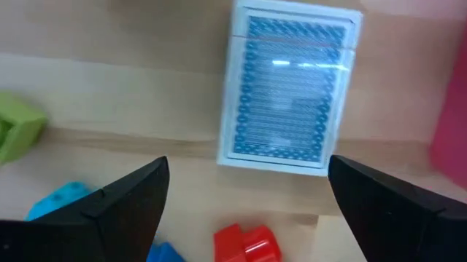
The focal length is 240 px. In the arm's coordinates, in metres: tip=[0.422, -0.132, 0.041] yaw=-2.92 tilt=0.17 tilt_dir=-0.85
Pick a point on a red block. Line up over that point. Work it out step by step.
Red block: at (248, 244)
Spot straight below the gripper: (254, 151)
Offset right in the image ≈ -0.002 m
Offset up in the image ≈ -0.060 m
Image right, in the arm's axes = (cos(yaw), sin(yaw)) = (cos(-2.92), sin(-2.92)) = (-0.976, -0.220)
Image up, in the arm's axes = (-sin(yaw), cos(yaw)) = (0.220, -0.976)
Move = offset right × image right + offset up × image up = -0.002 × (-0.976, -0.220) + (-0.060) × (0.220, -0.976) = (-0.011, 0.059) m
Target = tip + move = (0.422, -0.132) + (-0.011, 0.059) = (0.411, -0.073) m
Length of the move = √((-0.011)² + 0.059²) = 0.060 m
Lined up before the move (within 0.02 m)? 0.060 ≥ 0.02, so no
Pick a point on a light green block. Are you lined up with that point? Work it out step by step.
Light green block: at (18, 129)
Spot straight below the gripper: (254, 151)
Offset right in the image ≈ -0.135 m
Offset up in the image ≈ 0.012 m
Image right, in the arm's axes = (cos(yaw), sin(yaw)) = (cos(-2.92), sin(-2.92)) = (-0.976, -0.220)
Image up, in the arm's axes = (-sin(yaw), cos(yaw)) = (0.220, -0.976)
Move = offset right × image right + offset up × image up = -0.135 × (-0.976, -0.220) + 0.012 × (0.220, -0.976) = (0.134, 0.018) m
Target = tip + move = (0.422, -0.132) + (0.134, 0.018) = (0.556, -0.114) m
Length of the move = √(0.134² + 0.018²) = 0.135 m
Lined up (within 0.02 m)? 0.135 ≥ 0.02, so no
